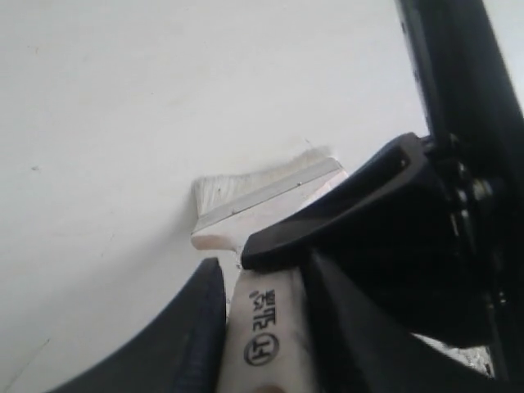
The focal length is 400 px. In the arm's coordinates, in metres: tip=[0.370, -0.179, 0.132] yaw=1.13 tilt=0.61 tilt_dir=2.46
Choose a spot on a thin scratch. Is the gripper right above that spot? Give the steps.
Thin scratch: pixel (20, 372)
Where the gripper would land: (266, 285)
Gap right in the picture ~ -0.118 m
Gap up in the picture ~ -0.053 m
Picture right, in the arm's axes = (cos(yaw), sin(yaw)) = (cos(1.13), sin(1.13)) = (0.427, 0.904)
Picture up, in the arm's axes = (-sin(yaw), cos(yaw)) = (-0.904, 0.427)
Move = gap right * picture right + gap up * picture up = -0.118 * (0.427, 0.904) + (-0.053) * (-0.904, 0.427) = (-0.002, -0.129) m
Goal = tip + move = (0.370, -0.179) + (-0.002, -0.129) = (0.368, -0.308) m
Distance to move = sqrt((-0.002)**2 + (-0.129)**2) = 0.129 m
Lined up (within 0.02 m)? 0.129 >= 0.02, so no
